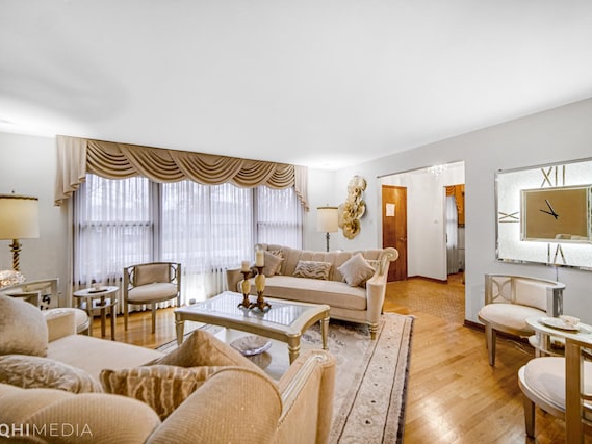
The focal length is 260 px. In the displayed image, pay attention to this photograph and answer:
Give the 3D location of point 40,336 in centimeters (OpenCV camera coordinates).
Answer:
(-123, 55, 130)

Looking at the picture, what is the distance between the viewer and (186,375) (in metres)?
0.68

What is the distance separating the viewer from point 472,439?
1440 mm

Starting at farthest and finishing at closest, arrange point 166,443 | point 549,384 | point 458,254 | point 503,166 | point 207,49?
1. point 458,254
2. point 503,166
3. point 207,49
4. point 549,384
5. point 166,443

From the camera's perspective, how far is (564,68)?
1.78 m

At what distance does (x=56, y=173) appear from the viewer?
328 centimetres

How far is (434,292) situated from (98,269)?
17.2 feet

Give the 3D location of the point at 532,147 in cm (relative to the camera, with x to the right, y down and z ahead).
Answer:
(241, -76, 254)

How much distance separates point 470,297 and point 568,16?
2722 millimetres

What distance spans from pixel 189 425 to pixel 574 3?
2.34 metres

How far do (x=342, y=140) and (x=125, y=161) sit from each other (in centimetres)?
297

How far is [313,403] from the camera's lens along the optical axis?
1.00 meters

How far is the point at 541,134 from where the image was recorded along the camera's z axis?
2477mm

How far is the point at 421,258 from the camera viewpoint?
18.9 ft

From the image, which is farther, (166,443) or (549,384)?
(549,384)

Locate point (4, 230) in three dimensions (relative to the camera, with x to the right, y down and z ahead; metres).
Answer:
(-2.60, 0.07, 2.40)

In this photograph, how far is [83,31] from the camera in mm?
1545

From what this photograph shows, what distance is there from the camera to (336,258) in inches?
145

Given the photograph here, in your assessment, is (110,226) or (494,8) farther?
(110,226)

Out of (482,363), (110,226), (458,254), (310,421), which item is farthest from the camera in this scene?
(458,254)

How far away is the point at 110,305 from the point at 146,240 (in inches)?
49.1

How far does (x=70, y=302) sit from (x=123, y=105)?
254 centimetres

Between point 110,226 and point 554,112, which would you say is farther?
point 110,226
